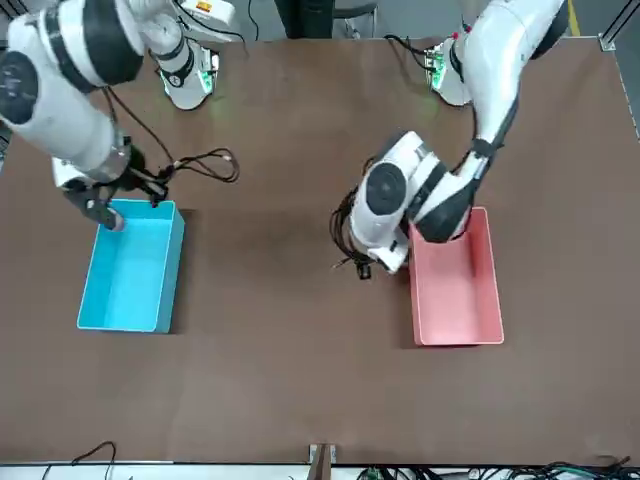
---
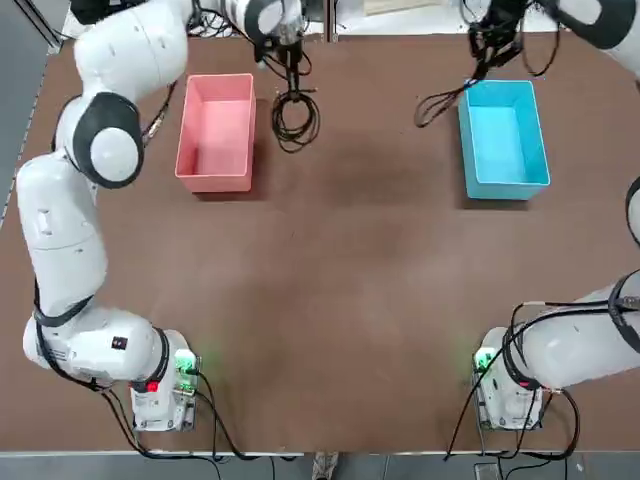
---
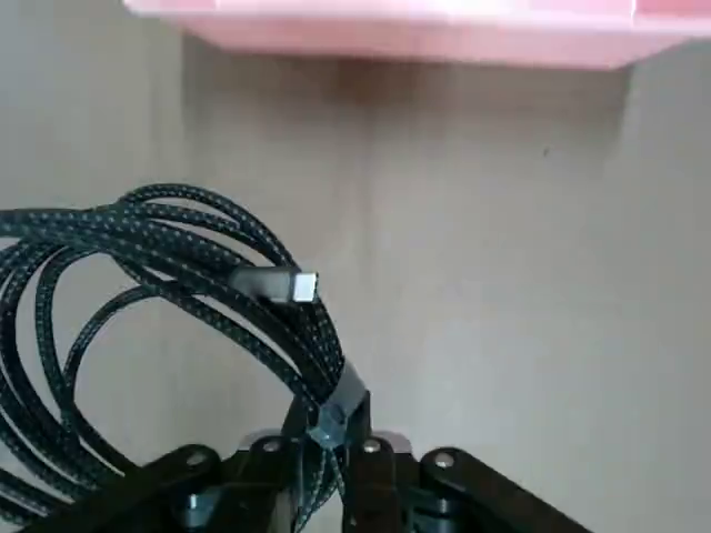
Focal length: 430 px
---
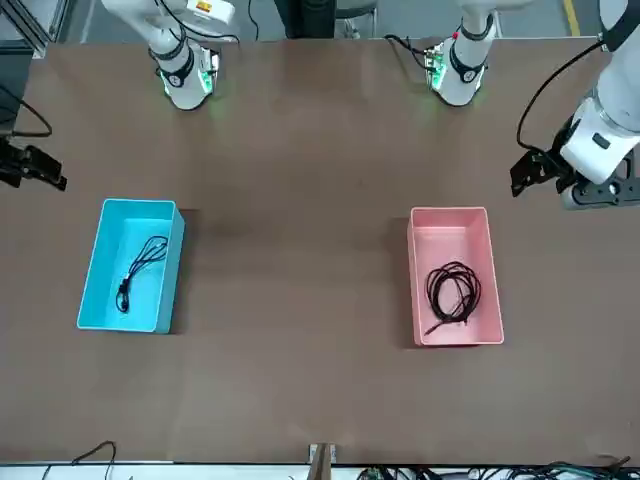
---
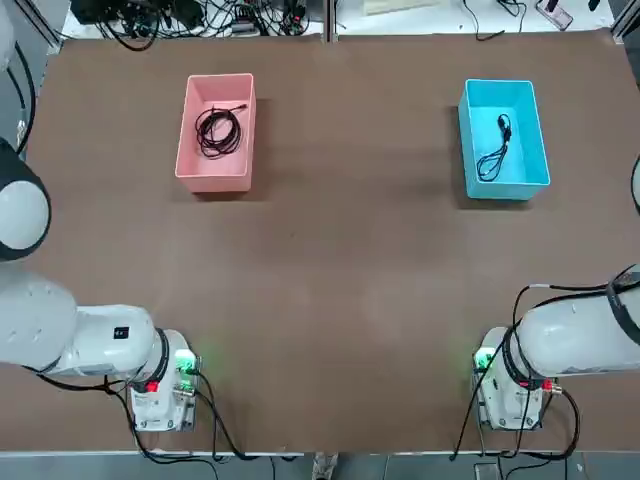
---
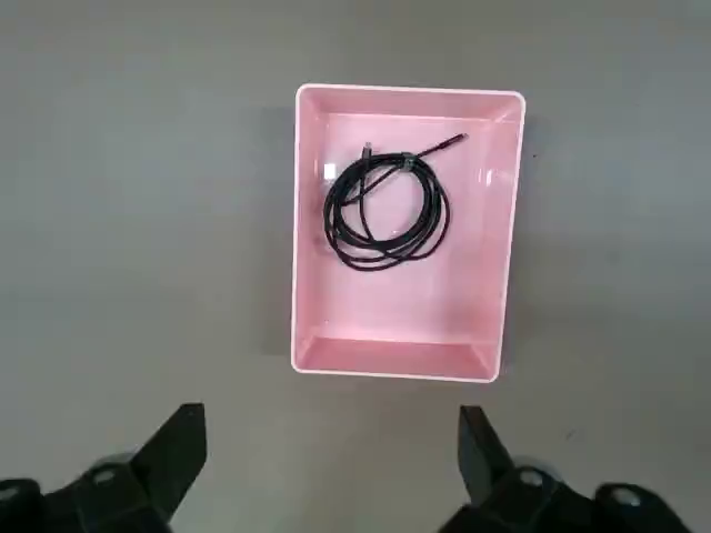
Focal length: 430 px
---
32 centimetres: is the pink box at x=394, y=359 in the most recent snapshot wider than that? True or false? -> false
